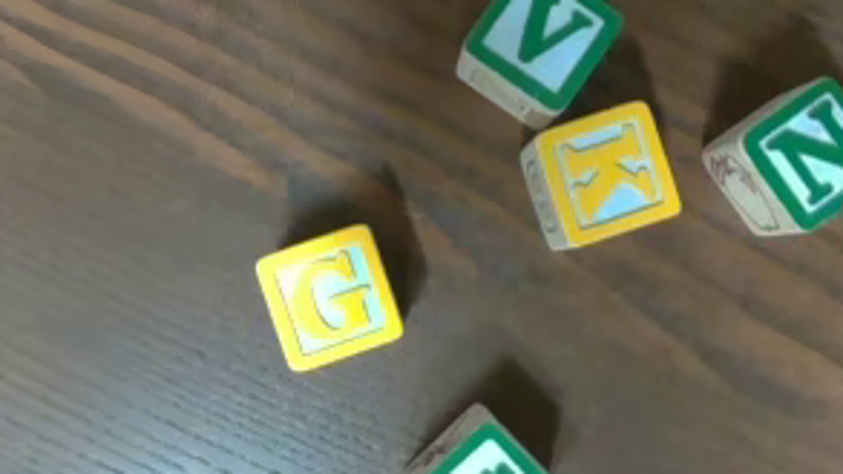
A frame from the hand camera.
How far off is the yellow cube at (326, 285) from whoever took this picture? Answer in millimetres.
Approx. 233 mm.
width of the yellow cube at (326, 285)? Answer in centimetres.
Approx. 3.0 cm.
